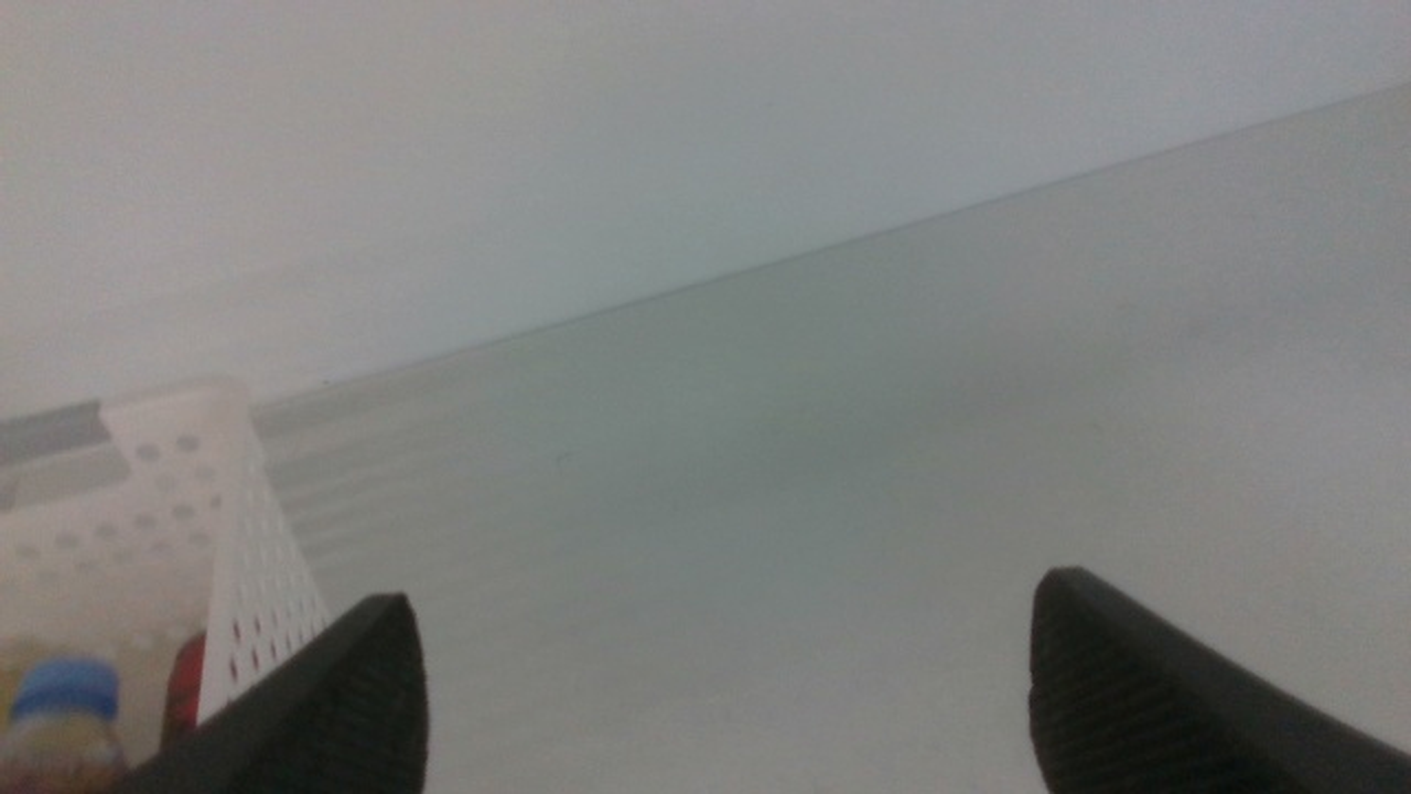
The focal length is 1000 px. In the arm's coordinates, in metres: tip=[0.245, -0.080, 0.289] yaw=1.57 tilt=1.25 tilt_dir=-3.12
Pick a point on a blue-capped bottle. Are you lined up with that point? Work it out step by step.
Blue-capped bottle: pixel (62, 704)
Where the gripper would land if lowered vertically: below the image
Error right in the image ≈ -0.238 m
Error up in the image ≈ 0.127 m
Image right, in the arm's axes = (cos(yaw), sin(yaw)) = (cos(1.57), sin(1.57)) = (0.001, 1.000)
Image up, in the arm's axes = (-sin(yaw), cos(yaw)) = (-1.000, 0.001)
Move = error right * image right + error up * image up = -0.238 * (0.001, 1.000) + 0.127 * (-1.000, 0.001) = (-0.127, -0.238) m
New position = tip + move = (0.245, -0.080) + (-0.127, -0.238) = (0.118, -0.318) m
Length of the move = sqrt((-0.127)^2 + (-0.238)^2) = 0.270 m
Lined up (within 0.02 m)? 0.270 >= 0.02, so no
